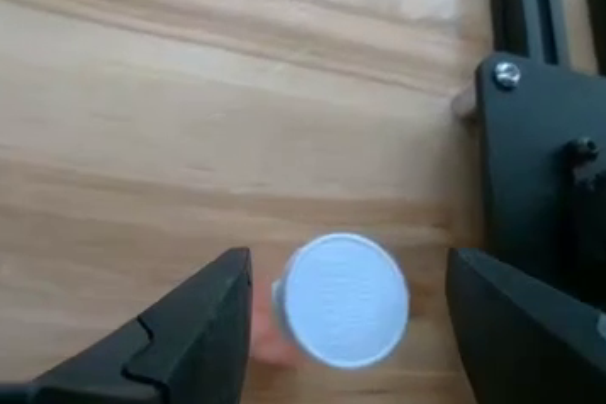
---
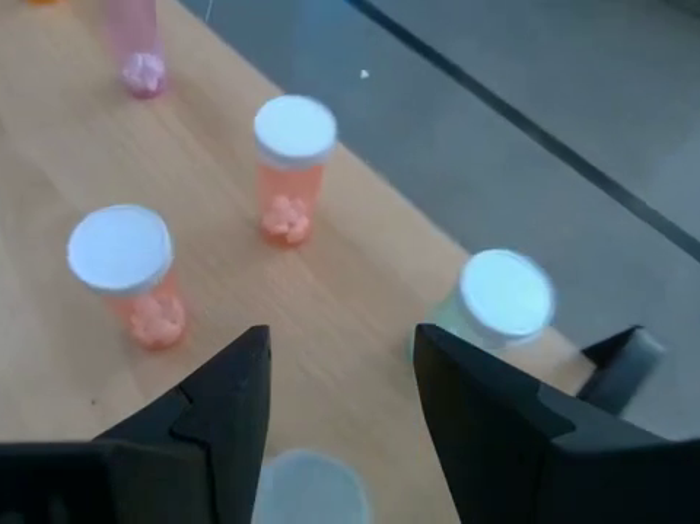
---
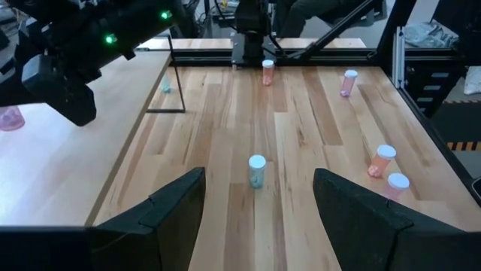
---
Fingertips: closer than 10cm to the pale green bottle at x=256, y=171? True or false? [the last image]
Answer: false
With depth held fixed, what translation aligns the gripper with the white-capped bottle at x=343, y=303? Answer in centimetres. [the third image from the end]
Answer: 0.3cm to the left, 0.6cm down
